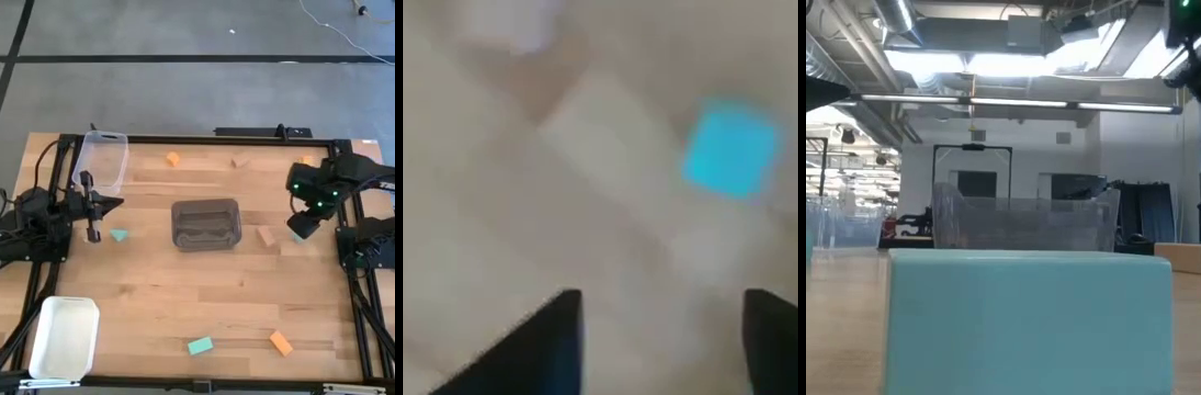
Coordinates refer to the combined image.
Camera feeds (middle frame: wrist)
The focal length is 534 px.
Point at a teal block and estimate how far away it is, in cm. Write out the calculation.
Position in the image: (731, 150)
Edge pixels: (712, 190), (753, 109)
Apparent size = √((753 − 712)² + (190 − 109)²) = 91 px
Real size ≈ 3.9 cm
Depth = focal length × real size / apparent size = 534 × 3.9 / 91 = 22.9 cm
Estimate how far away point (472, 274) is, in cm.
28.6
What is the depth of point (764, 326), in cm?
9.2
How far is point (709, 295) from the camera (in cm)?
26.9
